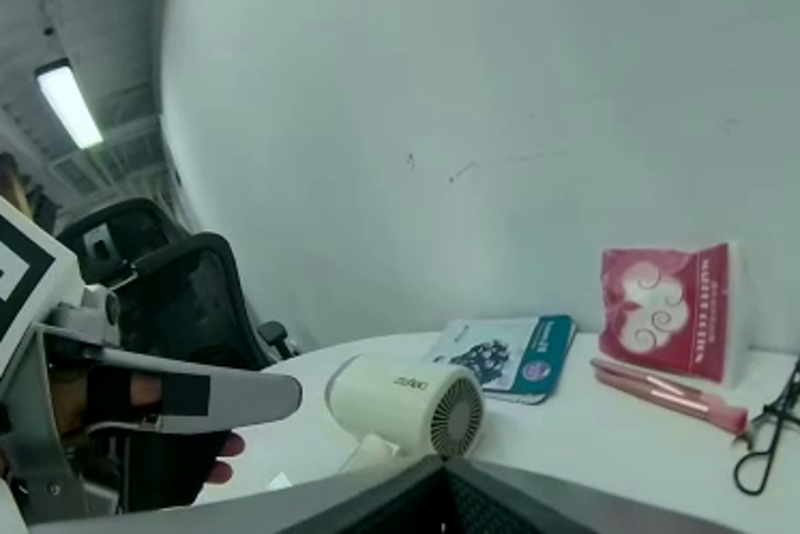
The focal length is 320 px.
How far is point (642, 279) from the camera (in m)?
0.227
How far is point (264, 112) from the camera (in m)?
0.587
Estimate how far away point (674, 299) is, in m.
0.209
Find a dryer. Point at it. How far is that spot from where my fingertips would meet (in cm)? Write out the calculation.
Where the fingertips would meet: at (421, 454), depth ≈ 10.7 cm
Dryer: at (395, 402), depth ≈ 20.3 cm
Ahead = object depth − fingertip depth = 20.3 − 10.7 = 9.6 cm
Right of the fingertips ≈ -2.3 cm
Down from the fingertips ≈ 1.2 cm
Straight-line distance = √(ahead² + right² + down²) = √(9.6² + (-2.3)² + 1.2²) = 9.9 cm
